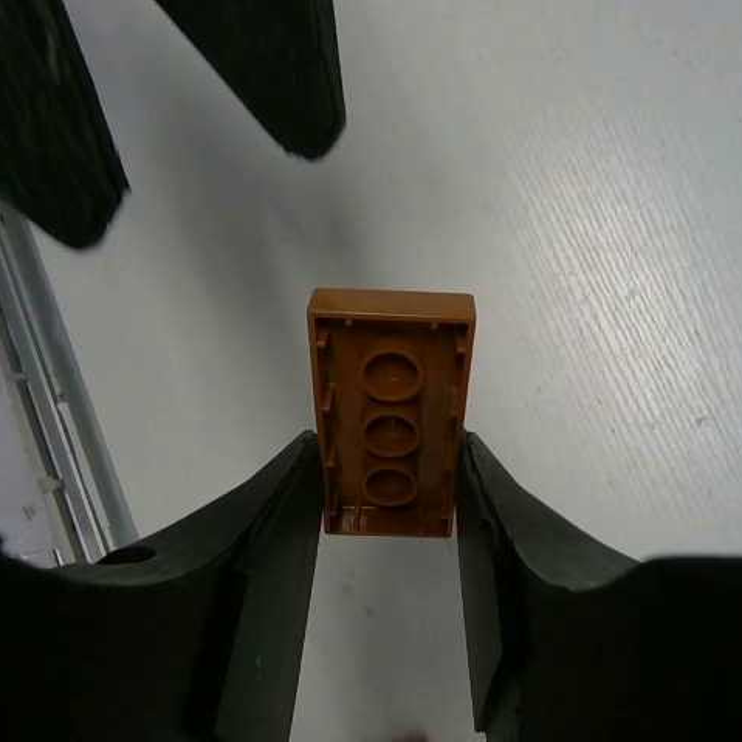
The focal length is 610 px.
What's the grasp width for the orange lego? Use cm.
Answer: 3.1
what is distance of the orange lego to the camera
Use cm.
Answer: 12.4
